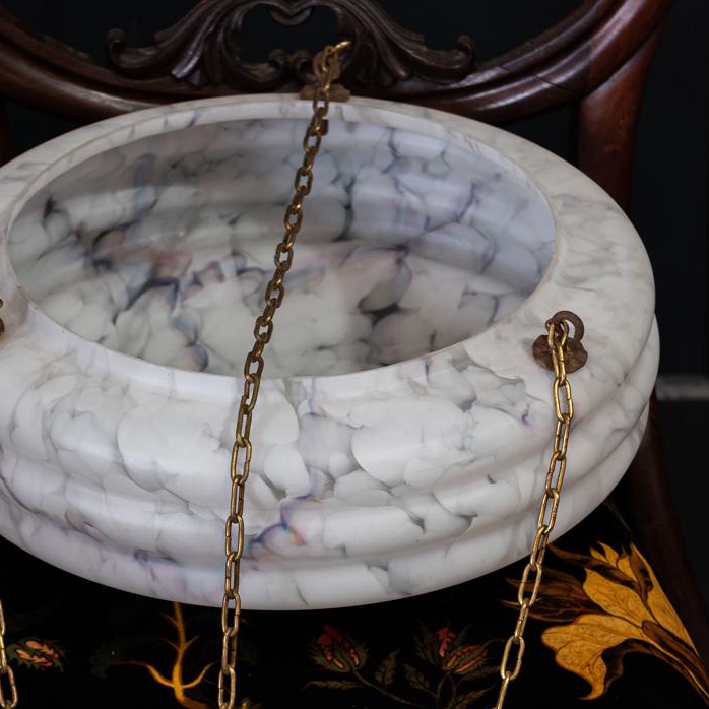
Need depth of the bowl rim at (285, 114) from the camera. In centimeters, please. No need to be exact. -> Roughly 158 centimeters
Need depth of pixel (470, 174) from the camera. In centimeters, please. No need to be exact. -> Roughly 157 centimeters
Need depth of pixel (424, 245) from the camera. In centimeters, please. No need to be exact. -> Roughly 160 centimeters
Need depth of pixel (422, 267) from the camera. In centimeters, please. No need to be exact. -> Roughly 160 centimeters
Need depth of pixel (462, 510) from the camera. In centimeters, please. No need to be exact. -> Roughly 141 centimeters
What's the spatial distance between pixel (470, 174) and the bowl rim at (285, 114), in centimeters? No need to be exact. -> Roughly 10 centimeters
